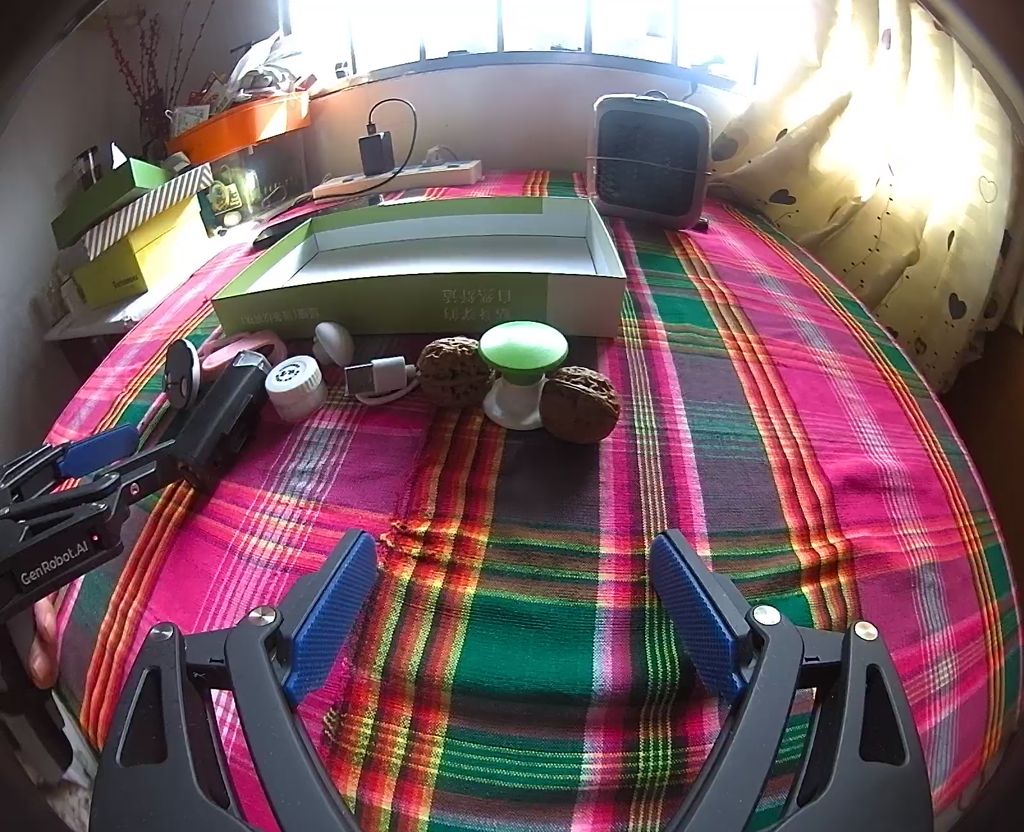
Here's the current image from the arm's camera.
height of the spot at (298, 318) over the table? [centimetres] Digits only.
1.8
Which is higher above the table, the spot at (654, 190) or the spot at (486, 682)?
spot at (654, 190)
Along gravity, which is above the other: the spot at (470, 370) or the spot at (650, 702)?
spot at (470, 370)
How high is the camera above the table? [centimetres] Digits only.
11.6
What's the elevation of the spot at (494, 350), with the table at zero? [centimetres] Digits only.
3.0
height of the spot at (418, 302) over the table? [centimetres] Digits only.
2.2
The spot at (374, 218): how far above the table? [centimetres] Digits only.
2.9
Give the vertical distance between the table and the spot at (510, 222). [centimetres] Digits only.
1.8
